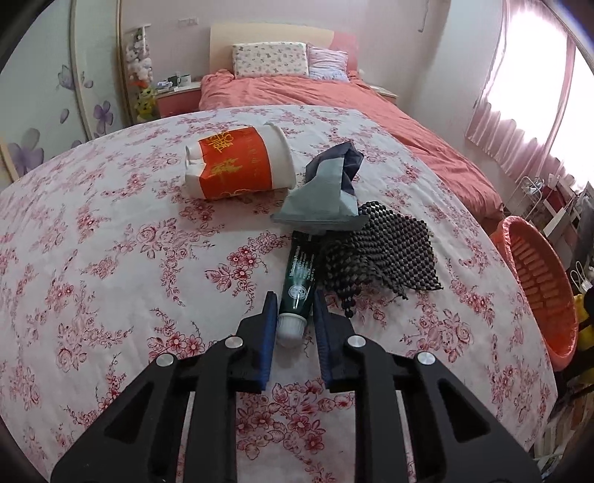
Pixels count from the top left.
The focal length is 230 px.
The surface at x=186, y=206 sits 171 mm from the camera.
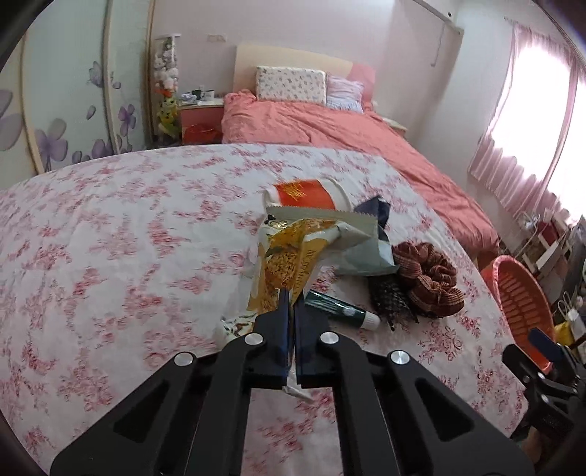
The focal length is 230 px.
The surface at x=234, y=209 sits 259 mm from the camera.
